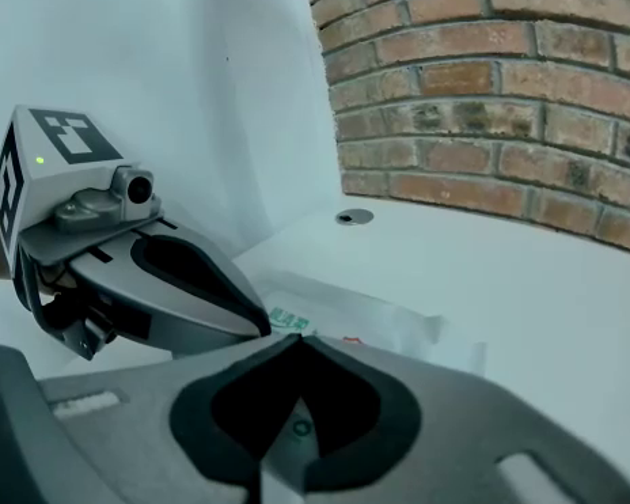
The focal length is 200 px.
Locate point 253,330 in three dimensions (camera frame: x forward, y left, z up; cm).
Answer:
(10.2, 3.2, -4.2)

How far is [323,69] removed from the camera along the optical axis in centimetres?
32.8

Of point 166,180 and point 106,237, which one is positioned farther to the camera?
point 166,180

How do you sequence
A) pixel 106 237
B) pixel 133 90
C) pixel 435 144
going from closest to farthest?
1. pixel 106 237
2. pixel 133 90
3. pixel 435 144

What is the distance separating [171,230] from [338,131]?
386 mm

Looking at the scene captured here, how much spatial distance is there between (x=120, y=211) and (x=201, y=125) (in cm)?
21.6

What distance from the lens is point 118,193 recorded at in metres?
0.093

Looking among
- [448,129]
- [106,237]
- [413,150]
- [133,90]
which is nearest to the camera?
[106,237]

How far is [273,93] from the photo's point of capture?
28.7cm

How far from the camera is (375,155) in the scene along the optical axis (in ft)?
1.220

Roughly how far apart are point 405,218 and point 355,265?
0.147 m

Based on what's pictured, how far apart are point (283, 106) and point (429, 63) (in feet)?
0.828

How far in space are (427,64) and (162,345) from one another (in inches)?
17.44

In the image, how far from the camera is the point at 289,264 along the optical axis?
0.940 ft

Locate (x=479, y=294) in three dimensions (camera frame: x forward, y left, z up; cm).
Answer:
(19.1, -17.7, -4.7)

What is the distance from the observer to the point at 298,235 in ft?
1.136

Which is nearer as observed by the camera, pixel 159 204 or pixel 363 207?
pixel 159 204

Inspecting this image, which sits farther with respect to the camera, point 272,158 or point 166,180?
point 272,158

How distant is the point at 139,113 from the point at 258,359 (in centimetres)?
31.6

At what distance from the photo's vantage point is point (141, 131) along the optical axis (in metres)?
0.188

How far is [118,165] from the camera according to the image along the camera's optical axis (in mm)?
94

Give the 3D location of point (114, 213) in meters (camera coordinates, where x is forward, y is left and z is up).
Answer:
(0.090, 0.119, 0.021)

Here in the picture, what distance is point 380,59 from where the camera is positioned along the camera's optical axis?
10.25 inches
